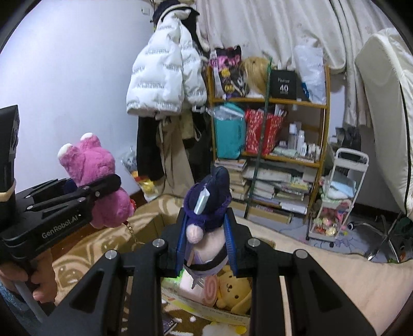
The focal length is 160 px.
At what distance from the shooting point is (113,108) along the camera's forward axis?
95.1 cm

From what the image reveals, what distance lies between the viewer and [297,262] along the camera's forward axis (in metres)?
0.058

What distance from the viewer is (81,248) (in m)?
0.339

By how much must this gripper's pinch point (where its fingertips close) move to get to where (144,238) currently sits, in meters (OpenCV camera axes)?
(-0.125, 0.099, 0.154)

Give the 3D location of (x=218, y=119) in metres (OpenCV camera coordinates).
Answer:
(0.071, -0.289, 0.851)

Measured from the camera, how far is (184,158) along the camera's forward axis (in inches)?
41.71

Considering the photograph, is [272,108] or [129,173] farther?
[129,173]

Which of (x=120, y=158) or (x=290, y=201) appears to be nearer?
(x=290, y=201)

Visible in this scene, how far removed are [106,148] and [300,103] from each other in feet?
4.122

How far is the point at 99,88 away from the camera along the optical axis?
818 millimetres

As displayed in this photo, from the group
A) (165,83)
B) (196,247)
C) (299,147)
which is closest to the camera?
(196,247)

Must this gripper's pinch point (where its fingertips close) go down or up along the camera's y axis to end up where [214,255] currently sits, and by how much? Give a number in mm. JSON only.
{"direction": "down", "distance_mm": 24}

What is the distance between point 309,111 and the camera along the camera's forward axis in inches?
32.97

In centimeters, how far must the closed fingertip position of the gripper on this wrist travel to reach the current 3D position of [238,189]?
94.6

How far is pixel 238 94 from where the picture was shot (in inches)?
33.36

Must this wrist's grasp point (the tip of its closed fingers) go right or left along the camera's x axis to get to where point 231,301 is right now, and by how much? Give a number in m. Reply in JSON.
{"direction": "right", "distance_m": 0.042}

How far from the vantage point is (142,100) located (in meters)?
0.631

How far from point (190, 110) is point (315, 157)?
2.736 ft

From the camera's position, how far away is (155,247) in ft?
0.242

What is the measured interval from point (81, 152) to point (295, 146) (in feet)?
3.220

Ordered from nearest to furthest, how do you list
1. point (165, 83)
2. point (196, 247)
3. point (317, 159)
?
point (196, 247)
point (165, 83)
point (317, 159)

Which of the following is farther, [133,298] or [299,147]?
[299,147]

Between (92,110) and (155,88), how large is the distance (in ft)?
1.862

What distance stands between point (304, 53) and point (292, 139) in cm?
51.5

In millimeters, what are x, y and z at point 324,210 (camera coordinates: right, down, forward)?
(763, 251, 793)

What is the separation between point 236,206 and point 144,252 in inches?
42.69

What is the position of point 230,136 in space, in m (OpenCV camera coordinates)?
(0.138, -0.197, 0.881)
